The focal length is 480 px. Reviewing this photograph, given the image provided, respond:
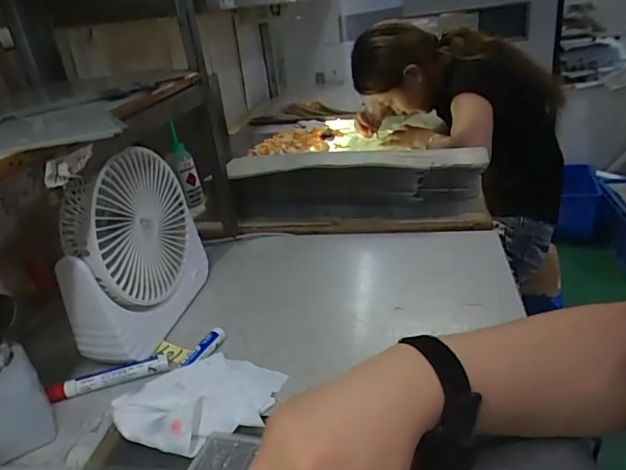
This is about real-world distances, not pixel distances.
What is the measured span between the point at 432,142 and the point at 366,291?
622 millimetres

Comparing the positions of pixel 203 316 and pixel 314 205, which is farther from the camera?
pixel 314 205

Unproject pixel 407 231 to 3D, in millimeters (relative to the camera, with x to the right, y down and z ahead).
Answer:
(142, -5, 726)

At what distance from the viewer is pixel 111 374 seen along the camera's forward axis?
0.480 metres

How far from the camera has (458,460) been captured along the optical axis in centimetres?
34.8

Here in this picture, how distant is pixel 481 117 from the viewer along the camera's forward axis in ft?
3.362

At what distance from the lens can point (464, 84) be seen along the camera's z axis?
126.8 cm

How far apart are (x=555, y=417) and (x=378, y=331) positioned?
21.9 cm

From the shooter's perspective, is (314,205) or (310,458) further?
(314,205)

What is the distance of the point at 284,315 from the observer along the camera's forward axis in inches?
21.99

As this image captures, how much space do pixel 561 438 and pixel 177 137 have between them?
2.517 feet

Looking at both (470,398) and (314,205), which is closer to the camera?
(470,398)

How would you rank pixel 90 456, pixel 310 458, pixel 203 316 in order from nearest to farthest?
1. pixel 310 458
2. pixel 90 456
3. pixel 203 316

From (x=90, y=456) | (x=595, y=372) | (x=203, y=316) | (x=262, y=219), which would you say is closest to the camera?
(x=595, y=372)

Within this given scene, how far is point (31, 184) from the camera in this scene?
34.2 centimetres

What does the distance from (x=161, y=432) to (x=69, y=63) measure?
640mm

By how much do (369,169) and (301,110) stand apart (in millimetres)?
962

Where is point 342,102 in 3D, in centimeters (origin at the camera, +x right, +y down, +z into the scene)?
(16.0, -70.6, 257.0)

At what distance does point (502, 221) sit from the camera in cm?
121.3

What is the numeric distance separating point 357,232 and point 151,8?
1.453 ft

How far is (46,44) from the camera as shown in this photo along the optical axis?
674 mm

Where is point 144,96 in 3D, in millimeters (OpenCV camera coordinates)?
(-172, -141, 492)

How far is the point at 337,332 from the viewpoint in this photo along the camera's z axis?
1.741 ft
